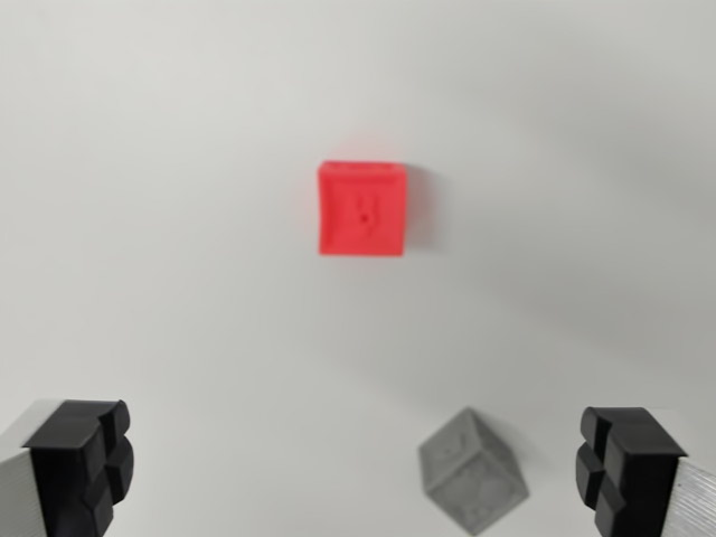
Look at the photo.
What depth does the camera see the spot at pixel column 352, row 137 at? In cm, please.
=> approx. 38.5 cm
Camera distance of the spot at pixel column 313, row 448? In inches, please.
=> approx. 17.9 in
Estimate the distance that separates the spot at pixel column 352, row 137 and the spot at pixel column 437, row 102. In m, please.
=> approx. 0.061 m
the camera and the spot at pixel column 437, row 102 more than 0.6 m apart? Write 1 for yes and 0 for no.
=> 0
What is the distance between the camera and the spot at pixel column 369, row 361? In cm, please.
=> approx. 43.3 cm
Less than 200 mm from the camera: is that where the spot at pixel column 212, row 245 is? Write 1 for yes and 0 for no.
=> 0
